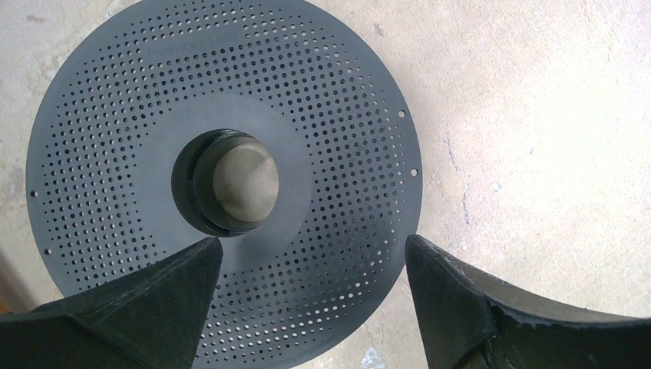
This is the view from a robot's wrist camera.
Seen from the camera, the black perforated spool disc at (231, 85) lies at a depth of 0.16 m.
Compared with the jaws, the black perforated spool disc is off to the left.
